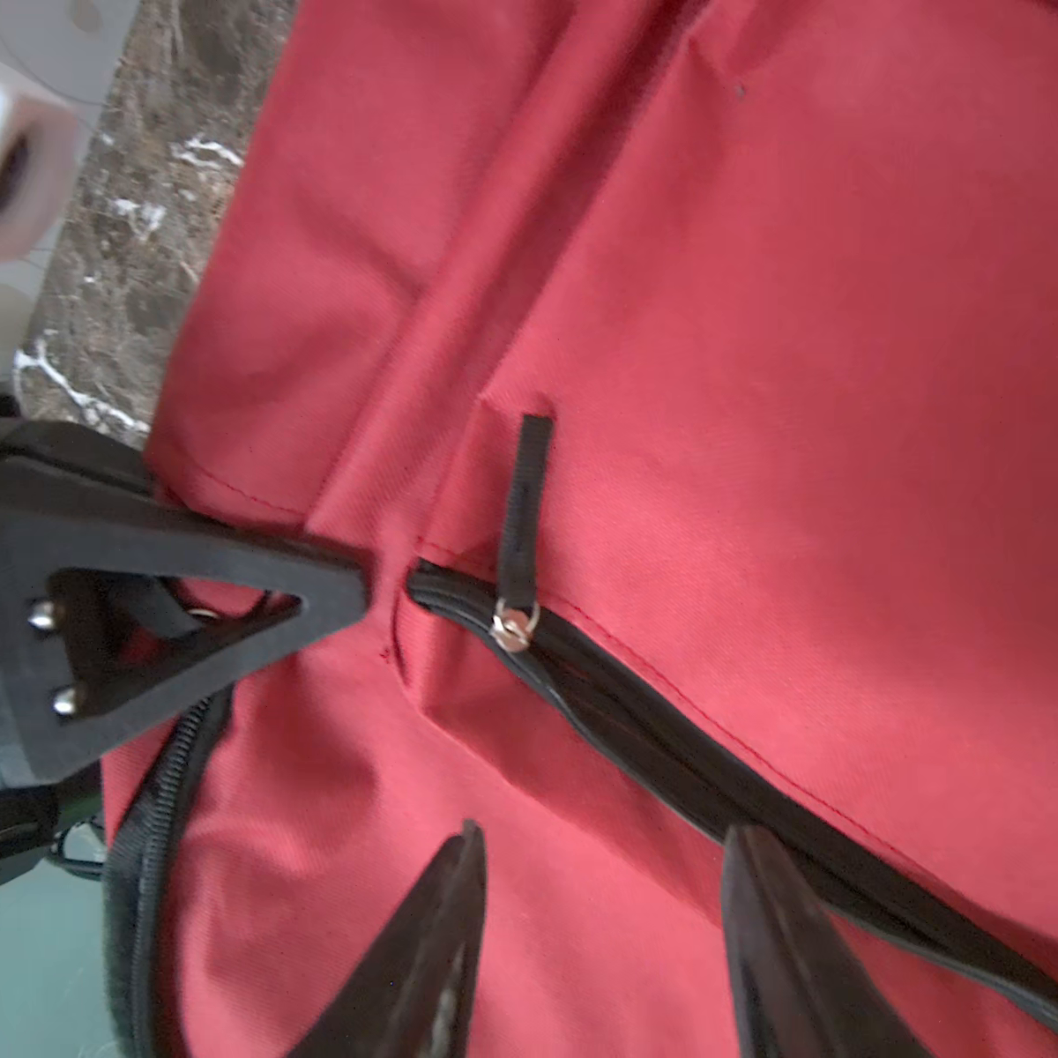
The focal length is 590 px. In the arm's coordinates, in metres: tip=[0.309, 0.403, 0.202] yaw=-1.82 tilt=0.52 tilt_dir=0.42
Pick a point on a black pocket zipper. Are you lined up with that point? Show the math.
Black pocket zipper: at (676, 760)
Where the gripper would land: (679, 737)
Error right in the picture ≈ -0.001 m
Error up in the picture ≈ -0.005 m
Picture right, in the arm's axes = (cos(yaw), sin(yaw)) = (cos(-1.82), sin(-1.82)) = (-0.247, -0.969)
Picture up, in the arm's axes = (-sin(yaw), cos(yaw)) = (0.969, -0.247)
Move = error right × picture right + error up × picture up = -0.001 × (-0.247, -0.969) + (-0.005) × (0.969, -0.247) = (-0.005, 0.002) m
New position = tip + move = (0.309, 0.403) + (-0.005, 0.002) = (0.304, 0.405) m
Length of the move = √((-0.005)² + 0.002²) = 0.005 m
Lined up (within 0.02 m)? 0.005 < 0.02, so yes
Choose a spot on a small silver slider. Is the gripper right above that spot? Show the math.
Small silver slider: at (513, 632)
Where the gripper would land: (679, 737)
Error right in the picture ≈ -0.037 m
Error up in the picture ≈ 0.025 m
Picture right, in the arm's axes = (cos(yaw), sin(yaw)) = (cos(-1.82), sin(-1.82)) = (-0.247, -0.969)
Picture up, in the arm's axes = (-sin(yaw), cos(yaw)) = (0.969, -0.247)
Move = error right × picture right + error up × picture up = -0.037 × (-0.247, -0.969) + 0.025 × (0.969, -0.247) = (0.033, 0.030) m
New position = tip + move = (0.309, 0.403) + (0.033, 0.030) = (0.342, 0.433) m
Length of the move = √(0.033² + 0.030²) = 0.045 m
Lined up (within 0.02 m)? 0.045 ≥ 0.02, so no
